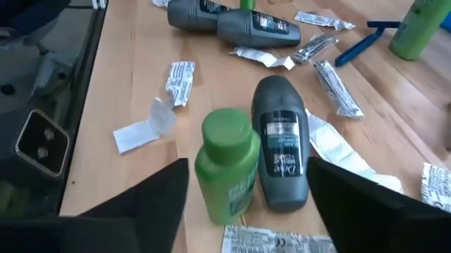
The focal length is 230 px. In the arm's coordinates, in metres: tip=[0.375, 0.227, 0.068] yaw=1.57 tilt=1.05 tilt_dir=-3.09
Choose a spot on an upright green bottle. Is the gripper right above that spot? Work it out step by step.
Upright green bottle: pixel (227, 165)
Going straight down, the gripper lands at: (252, 165)
Error right in the picture: about -0.011 m
Error up in the picture: about -0.002 m
Picture right, in the arm's axes = (cos(yaw), sin(yaw)) = (cos(1.57), sin(1.57)) = (0.001, 1.000)
Picture up, in the arm's axes = (-sin(yaw), cos(yaw)) = (-1.000, 0.001)
Move = error right * picture right + error up * picture up = -0.011 * (0.001, 1.000) + (-0.002) * (-1.000, 0.001) = (0.002, -0.011) m
Goal = tip + move = (0.375, 0.227) + (0.002, -0.011) = (0.377, 0.216) m
Length of the move = sqrt(0.002^2 + (-0.011)^2) = 0.011 m
Lined up (within 0.02 m)? 0.011 < 0.02, so yes
